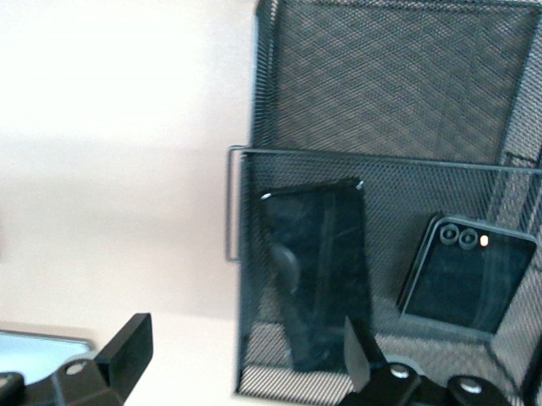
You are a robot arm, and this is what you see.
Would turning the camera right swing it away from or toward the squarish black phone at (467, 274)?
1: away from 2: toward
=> 2
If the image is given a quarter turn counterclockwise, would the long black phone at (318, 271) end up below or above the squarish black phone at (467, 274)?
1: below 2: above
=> 1
